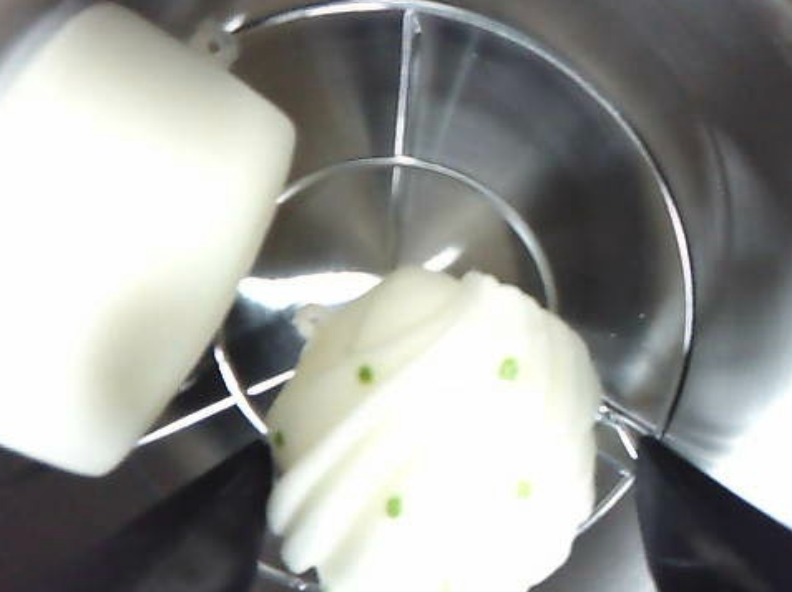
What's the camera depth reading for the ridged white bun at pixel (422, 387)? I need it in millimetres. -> about 100 mm
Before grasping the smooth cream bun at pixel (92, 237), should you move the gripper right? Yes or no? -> no
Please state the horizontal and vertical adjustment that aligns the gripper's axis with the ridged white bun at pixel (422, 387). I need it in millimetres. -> left 5 mm and up 23 mm
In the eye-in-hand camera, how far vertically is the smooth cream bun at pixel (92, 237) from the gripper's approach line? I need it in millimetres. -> up 45 mm
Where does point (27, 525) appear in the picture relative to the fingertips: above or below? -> below
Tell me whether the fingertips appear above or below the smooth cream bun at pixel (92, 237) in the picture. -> below
